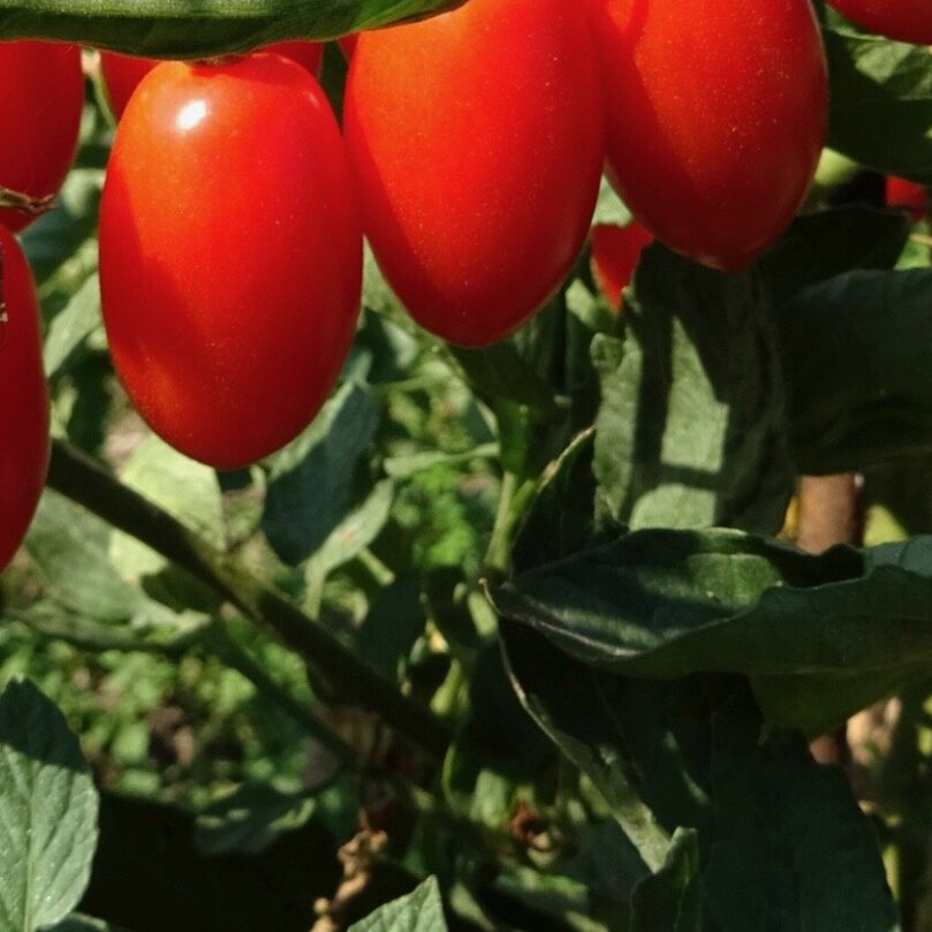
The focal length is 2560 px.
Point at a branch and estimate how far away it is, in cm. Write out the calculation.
Pixel: (242, 592)
Opposite edges: (52, 451), (446, 747)
Apparent size = √((446 - 52)² + (747 - 451)²) = 493 px
True size ≈ 6.2 cm
Depth = focal length × true size / apparent size = 2560 × 6.2 / 493 = 32.2 cm
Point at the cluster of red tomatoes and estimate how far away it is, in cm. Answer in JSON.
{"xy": [275, 183], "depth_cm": 23.9}
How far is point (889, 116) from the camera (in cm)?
27.1
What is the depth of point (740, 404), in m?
0.28
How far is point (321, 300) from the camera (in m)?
0.24
